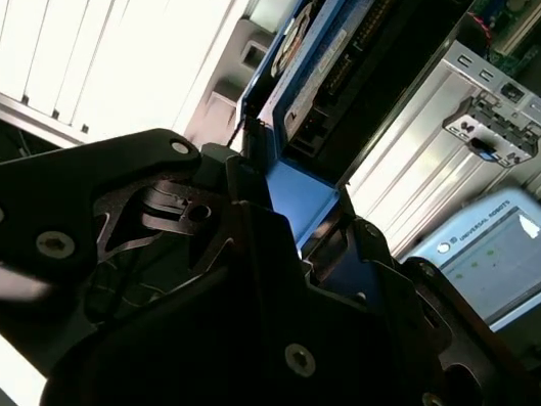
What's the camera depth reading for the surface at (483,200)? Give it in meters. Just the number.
0.541
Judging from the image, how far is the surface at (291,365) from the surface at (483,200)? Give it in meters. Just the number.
0.551
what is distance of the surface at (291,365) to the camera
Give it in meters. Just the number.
0.065
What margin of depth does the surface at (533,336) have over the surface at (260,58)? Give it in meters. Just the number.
1.469
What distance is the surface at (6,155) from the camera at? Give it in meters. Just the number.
1.433
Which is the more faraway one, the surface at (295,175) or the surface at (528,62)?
surface at (528,62)
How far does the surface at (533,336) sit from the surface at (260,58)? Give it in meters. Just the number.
2.075
